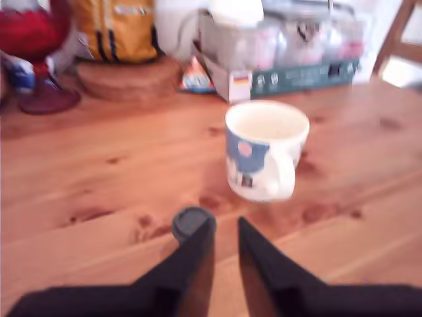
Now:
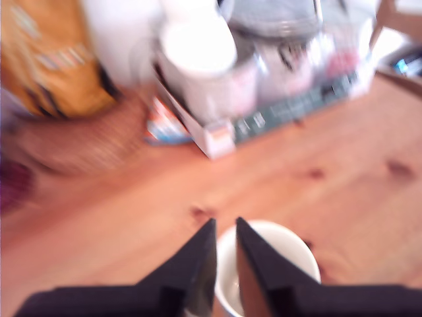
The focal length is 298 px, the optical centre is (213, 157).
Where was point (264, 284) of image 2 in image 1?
on the gripper
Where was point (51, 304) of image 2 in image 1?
on the gripper
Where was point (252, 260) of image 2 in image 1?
on the gripper
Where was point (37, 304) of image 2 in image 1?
on the gripper
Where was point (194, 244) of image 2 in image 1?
on the gripper
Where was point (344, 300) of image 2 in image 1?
on the gripper
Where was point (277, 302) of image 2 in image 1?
on the gripper
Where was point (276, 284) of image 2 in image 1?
on the gripper
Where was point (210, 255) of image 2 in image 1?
on the gripper
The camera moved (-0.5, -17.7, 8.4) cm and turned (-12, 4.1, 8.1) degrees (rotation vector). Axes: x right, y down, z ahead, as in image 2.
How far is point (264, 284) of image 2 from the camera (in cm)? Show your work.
In image 1: it moves with the camera, so can't triangulate
Estimated depth ~ 7.9 cm
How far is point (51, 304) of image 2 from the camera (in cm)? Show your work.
In image 1: it moves with the camera, so can't triangulate
Estimated depth ~ 5.5 cm
